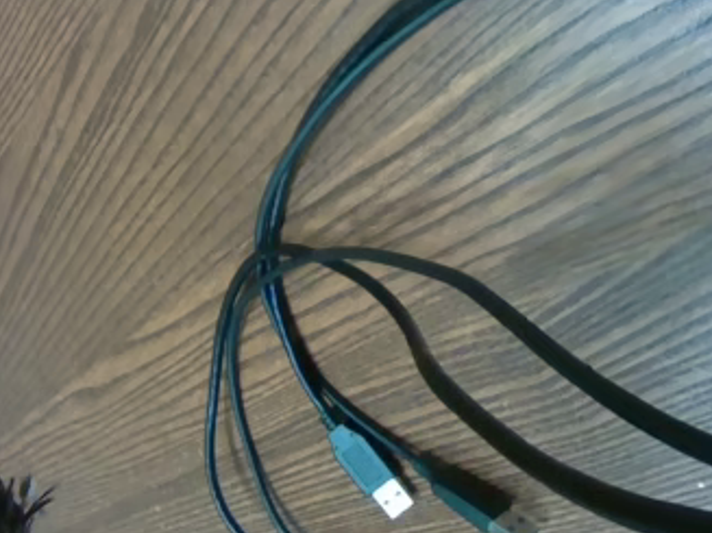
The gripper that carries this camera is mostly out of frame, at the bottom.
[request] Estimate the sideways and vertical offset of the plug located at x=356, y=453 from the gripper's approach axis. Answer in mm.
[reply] 11 millimetres left, 114 millimetres down.
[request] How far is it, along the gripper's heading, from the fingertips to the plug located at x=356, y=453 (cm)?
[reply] Roughly 14.8 centimetres.
